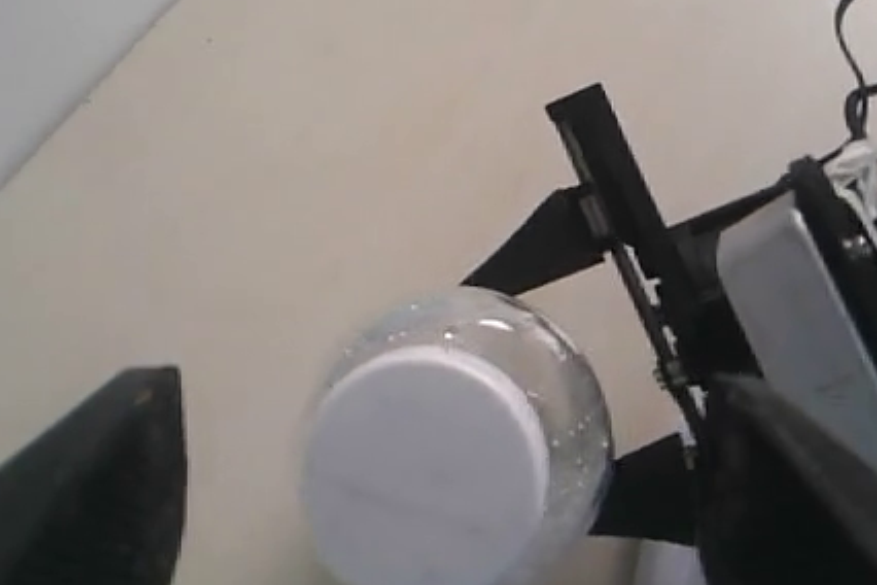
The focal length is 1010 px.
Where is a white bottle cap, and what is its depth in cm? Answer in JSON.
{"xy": [429, 458], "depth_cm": 15.3}
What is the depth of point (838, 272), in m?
0.217
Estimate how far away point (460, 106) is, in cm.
46.8
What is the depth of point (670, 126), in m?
0.452
